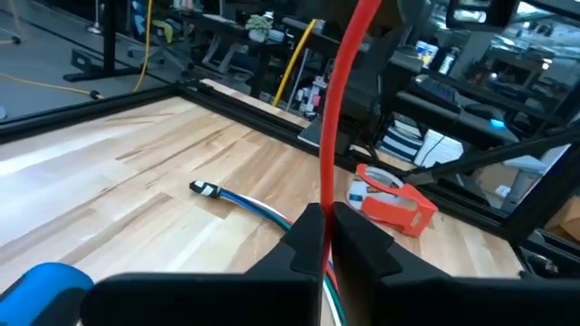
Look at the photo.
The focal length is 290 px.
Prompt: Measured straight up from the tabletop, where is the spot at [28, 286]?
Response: Approximately 11.2 cm

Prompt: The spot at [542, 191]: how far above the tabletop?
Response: Approximately 10.8 cm

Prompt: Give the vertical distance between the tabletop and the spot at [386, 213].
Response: Approximately 2.5 cm

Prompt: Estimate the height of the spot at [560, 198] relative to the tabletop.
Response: Approximately 11.1 cm

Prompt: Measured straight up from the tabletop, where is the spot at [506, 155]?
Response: Approximately 14.0 cm

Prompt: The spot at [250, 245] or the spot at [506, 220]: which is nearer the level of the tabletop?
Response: The spot at [250, 245]

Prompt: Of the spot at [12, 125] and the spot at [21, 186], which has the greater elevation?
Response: The spot at [12, 125]

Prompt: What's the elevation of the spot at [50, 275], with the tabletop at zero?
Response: Approximately 11.2 cm

